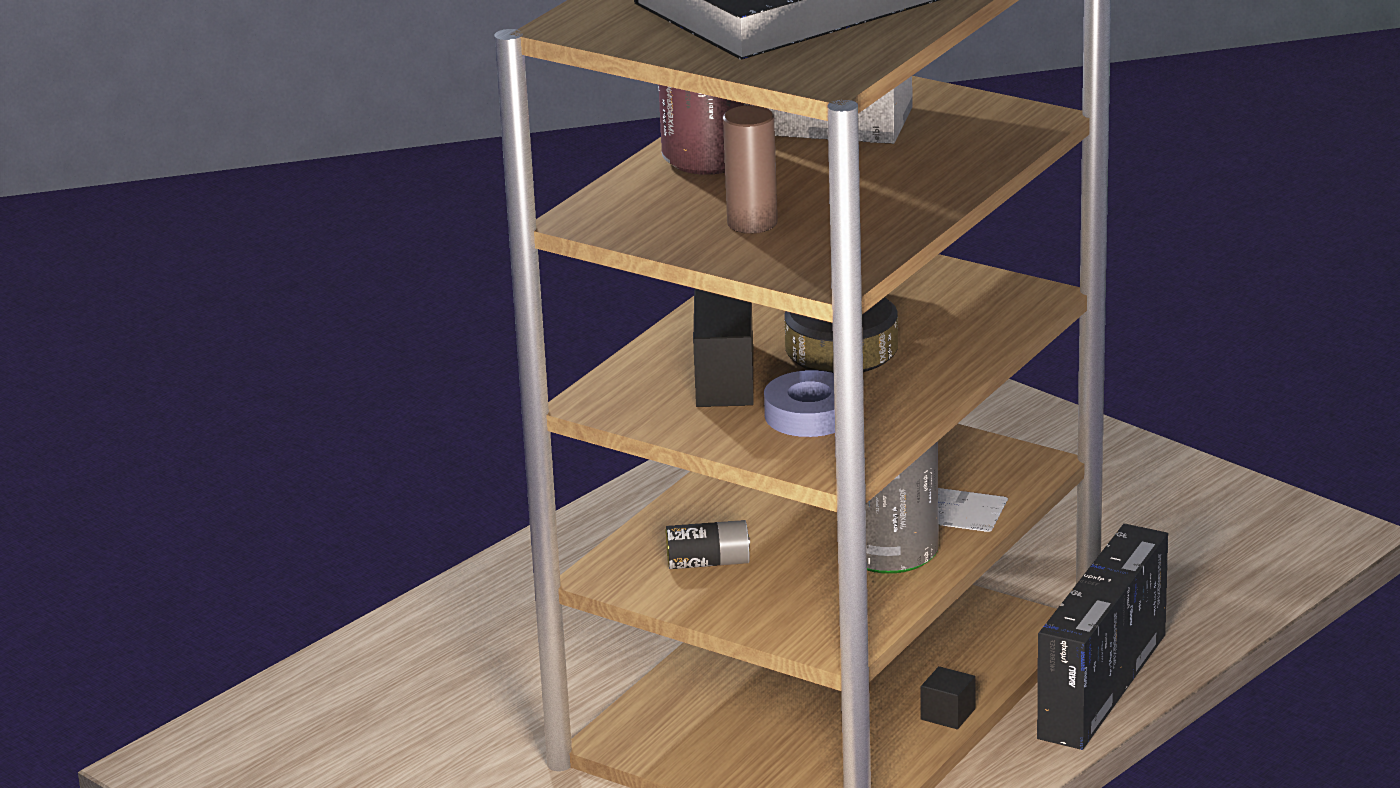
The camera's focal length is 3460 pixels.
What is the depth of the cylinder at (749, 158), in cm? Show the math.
True size ≈ 9.1 cm
Edges: (748, 105), (752, 233)
Size in the image = √((752 − 748)² + (233 − 105)²) = 128 px
Distance = focal length × true size ÷ size in the image = 3460 × 9.1 ÷ 128 = 246.0 cm
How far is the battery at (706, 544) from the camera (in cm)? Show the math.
True size ≈ 6.2 cm
Edges: (667, 547), (749, 541)
Size in the image = √((749 − 667)² + (547 − 541)²) = 82 px
Distance = focal length × true size ÷ size in the image = 3460 × 6.2 ÷ 82 = 261.6 cm
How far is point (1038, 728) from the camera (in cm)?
268.4
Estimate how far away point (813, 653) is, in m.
2.51
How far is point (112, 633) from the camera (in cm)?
460.4
